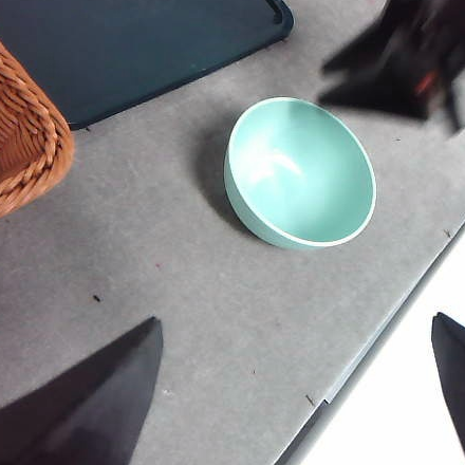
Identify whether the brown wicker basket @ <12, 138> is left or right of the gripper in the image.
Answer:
left
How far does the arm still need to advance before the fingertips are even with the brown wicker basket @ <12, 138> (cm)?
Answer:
16.9 cm
